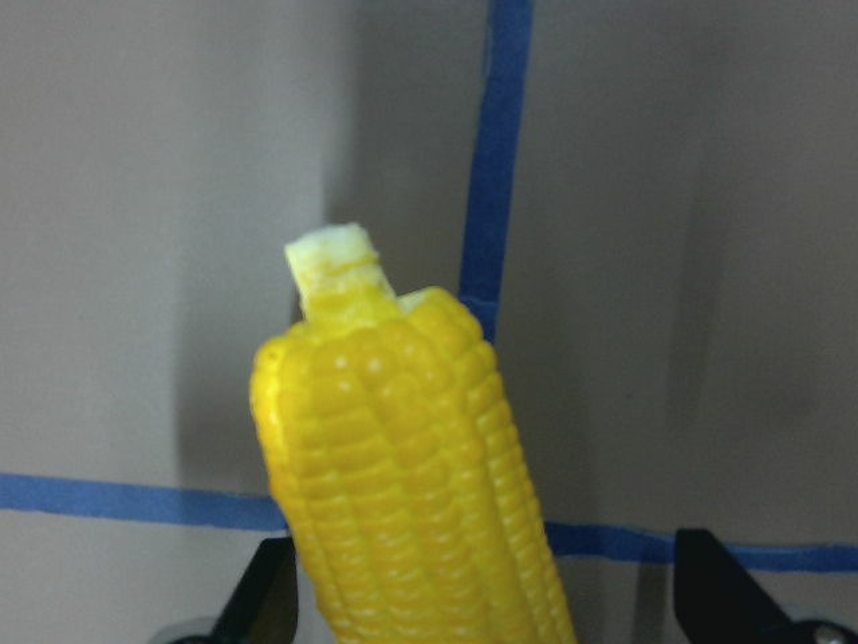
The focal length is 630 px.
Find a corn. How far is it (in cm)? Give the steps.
Location: (404, 489)
Endpoints: (271, 487), (511, 417)
Size in the image = √((511 - 271)² + (487 - 417)²) = 250 px
True size ≈ 5.0 cm
Depth = focal length × true size / size in the image = 630 × 5.0 / 250 = 12.6 cm
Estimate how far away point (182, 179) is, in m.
0.156
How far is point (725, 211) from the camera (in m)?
0.159
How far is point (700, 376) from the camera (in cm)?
16.9
